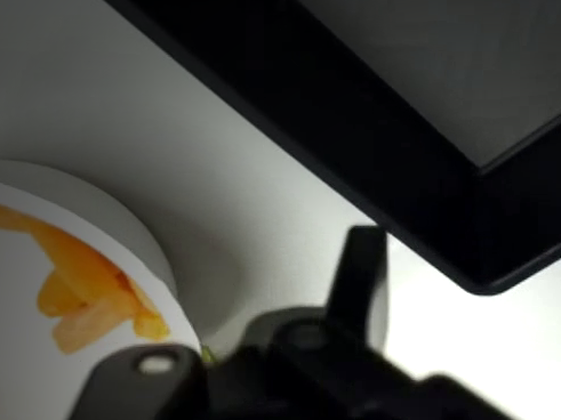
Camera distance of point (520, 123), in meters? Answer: Somewhere near 0.284 metres.
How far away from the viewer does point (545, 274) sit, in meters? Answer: Point (545, 274) sits about 0.328 metres away.
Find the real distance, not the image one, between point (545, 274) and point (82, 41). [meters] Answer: About 0.193 metres apart.
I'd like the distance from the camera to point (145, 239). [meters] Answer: Around 0.322 metres.
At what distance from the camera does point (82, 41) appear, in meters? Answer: 0.302 metres or so.
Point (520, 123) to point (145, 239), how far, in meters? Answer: It's about 0.142 metres.
